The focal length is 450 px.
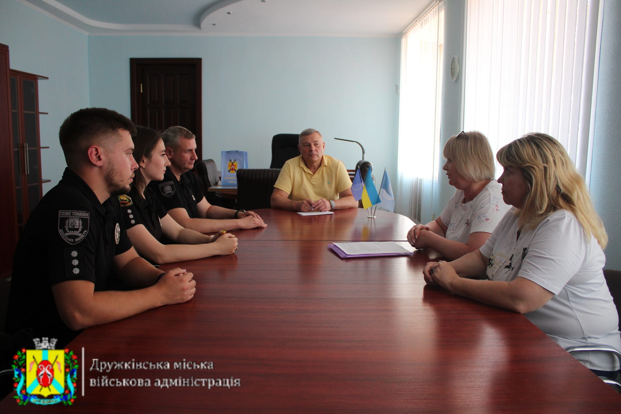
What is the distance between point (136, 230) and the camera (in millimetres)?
1760

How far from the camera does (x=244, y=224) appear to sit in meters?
2.39

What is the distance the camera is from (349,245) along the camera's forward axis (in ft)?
6.42

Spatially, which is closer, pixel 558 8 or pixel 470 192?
pixel 470 192

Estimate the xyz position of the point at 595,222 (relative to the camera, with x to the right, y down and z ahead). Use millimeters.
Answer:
(810, 44, 1268)

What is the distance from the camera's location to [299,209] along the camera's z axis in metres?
3.08

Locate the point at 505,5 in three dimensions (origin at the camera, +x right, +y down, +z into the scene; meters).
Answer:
(1.55, -1.61, 3.56)

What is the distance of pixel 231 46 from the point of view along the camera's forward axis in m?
7.00

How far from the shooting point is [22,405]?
77cm

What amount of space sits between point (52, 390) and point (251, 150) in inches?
255

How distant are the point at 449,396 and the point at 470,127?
3.91 metres

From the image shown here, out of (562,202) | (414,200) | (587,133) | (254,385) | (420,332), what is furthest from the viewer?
(414,200)

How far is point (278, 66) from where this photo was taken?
7.02 meters

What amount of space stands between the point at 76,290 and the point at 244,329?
43 cm

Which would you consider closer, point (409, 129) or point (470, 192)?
point (470, 192)

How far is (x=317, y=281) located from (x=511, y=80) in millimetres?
2778

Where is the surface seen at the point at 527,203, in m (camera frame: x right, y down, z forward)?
(0.66, -0.01, 1.36)

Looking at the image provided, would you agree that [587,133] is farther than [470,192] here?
Yes

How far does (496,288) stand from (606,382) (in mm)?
317

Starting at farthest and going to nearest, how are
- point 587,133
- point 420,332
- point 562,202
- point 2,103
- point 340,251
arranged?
point 2,103 → point 587,133 → point 340,251 → point 562,202 → point 420,332

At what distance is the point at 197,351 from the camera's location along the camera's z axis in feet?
3.12

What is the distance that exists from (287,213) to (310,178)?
547 millimetres

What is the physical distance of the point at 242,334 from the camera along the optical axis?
3.40 ft
